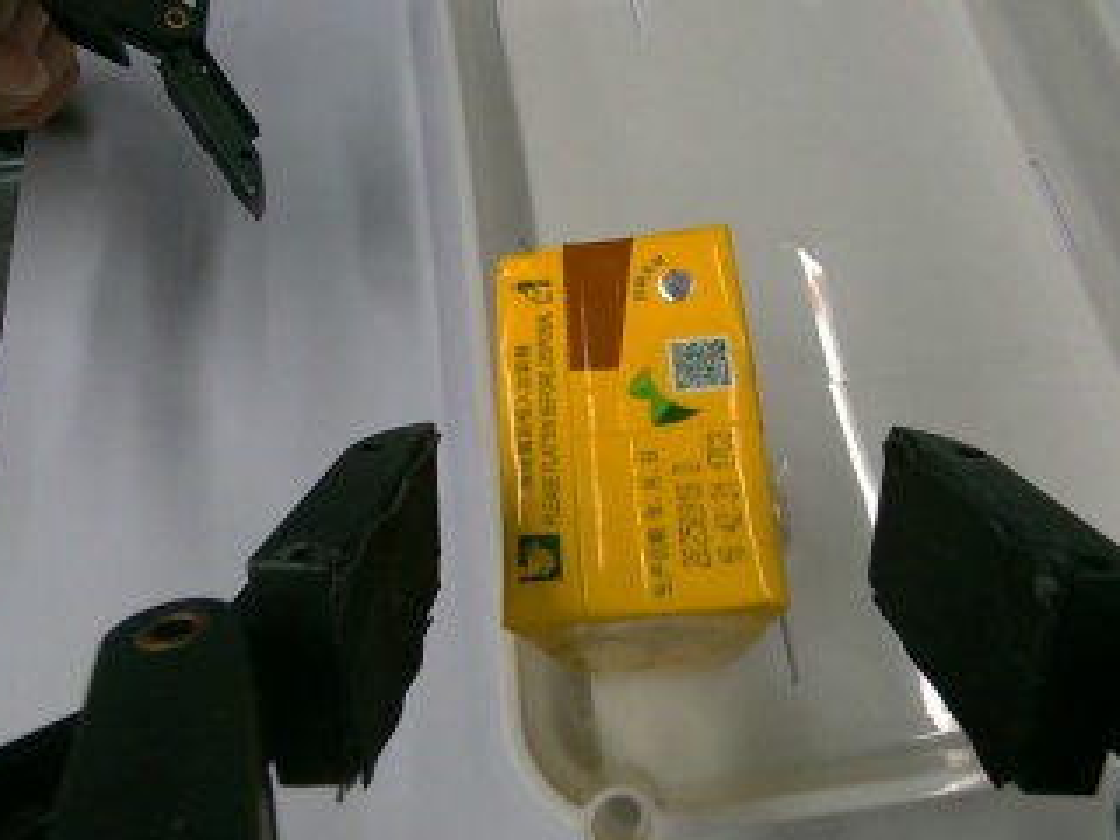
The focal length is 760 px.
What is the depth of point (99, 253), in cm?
27.2
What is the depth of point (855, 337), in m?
0.243
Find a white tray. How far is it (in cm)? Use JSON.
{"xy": [1002, 292], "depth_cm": 24.5}
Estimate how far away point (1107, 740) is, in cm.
7.1
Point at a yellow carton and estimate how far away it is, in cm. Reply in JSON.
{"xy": [642, 586], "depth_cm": 10.8}
